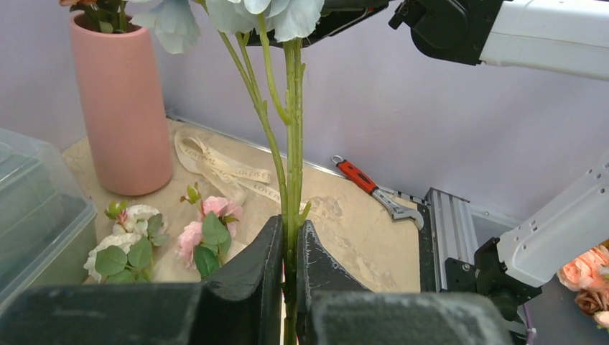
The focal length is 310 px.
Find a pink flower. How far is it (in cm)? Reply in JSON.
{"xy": [189, 238], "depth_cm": 44.5}
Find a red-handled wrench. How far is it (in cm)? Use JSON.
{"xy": [400, 212], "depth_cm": 65.7}
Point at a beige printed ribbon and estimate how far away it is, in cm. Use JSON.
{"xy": [231, 175], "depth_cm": 62.3}
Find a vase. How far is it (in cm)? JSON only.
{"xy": [115, 60], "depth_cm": 39.0}
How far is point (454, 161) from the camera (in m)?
0.683
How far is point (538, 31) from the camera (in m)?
0.249
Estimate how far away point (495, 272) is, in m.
0.426
